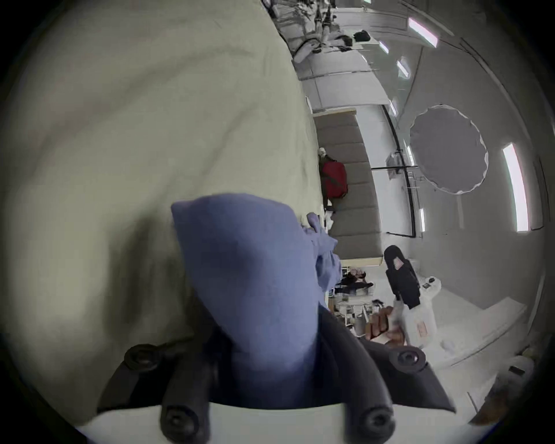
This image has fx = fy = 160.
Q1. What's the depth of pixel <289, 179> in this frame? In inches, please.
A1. Maybe 10.5 in.

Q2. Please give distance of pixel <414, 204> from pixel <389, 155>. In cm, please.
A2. Straight line: 231.6 cm.

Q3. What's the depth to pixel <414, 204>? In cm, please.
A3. Maybe 514.5 cm.

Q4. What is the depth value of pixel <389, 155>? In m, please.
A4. Maybe 5.572 m.

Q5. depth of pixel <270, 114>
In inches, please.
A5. Depth: 7.9 in.

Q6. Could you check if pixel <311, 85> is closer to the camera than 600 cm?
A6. Yes.

